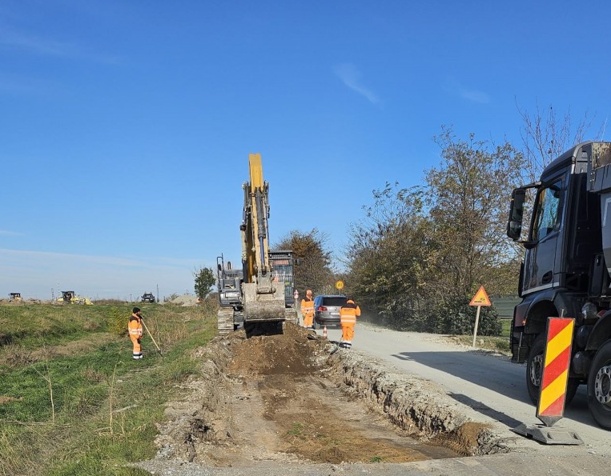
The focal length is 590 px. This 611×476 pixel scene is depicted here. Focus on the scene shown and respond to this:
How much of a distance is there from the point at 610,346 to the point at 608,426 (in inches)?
38.8

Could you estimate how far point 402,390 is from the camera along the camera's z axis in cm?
1080

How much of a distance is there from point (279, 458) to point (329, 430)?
1879 millimetres

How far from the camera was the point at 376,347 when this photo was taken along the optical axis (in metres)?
19.5

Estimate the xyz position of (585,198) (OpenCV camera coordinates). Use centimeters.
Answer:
(415, -59, 868)

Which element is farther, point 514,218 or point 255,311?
point 255,311

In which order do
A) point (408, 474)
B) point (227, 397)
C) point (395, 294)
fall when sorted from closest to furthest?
point (408, 474), point (227, 397), point (395, 294)

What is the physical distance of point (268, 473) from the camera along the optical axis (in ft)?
19.3

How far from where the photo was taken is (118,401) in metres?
10.7

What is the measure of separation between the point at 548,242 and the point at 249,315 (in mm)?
9532

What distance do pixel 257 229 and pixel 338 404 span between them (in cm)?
684

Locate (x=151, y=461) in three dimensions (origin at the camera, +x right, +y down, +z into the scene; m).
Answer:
(-1.57, 2.29, 6.04)

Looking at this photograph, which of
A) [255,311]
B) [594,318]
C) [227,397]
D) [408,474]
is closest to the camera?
[408,474]

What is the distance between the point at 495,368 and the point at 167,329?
818 inches

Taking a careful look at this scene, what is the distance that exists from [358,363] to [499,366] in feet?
12.0

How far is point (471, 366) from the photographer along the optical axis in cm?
1466

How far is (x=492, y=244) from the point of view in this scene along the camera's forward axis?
27.5 m

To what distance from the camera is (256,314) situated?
16826 millimetres

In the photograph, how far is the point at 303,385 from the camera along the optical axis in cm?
1412

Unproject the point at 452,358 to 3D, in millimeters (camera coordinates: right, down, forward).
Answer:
(4161, 3395, 16612)

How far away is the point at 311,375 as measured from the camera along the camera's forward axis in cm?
1557

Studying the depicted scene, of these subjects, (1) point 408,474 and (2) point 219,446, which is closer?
(1) point 408,474
